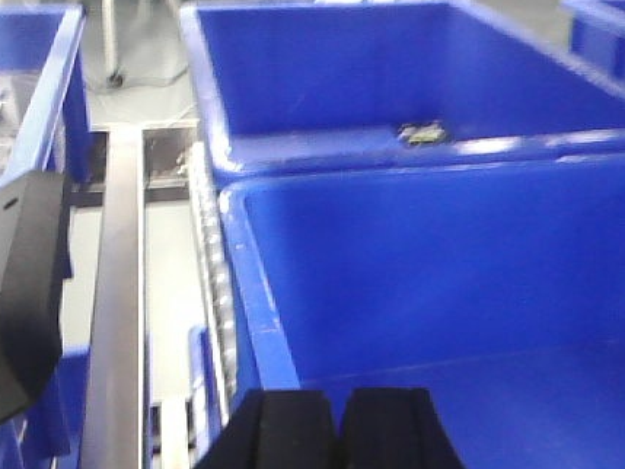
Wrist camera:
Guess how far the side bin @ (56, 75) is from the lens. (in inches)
23.1 inches
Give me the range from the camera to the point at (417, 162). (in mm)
490 millimeters
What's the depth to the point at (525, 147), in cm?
50.8 centimeters
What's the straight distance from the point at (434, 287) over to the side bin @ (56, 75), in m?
0.345 meters
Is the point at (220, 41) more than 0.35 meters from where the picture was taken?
Yes
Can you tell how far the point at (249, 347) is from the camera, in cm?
34.8 centimeters
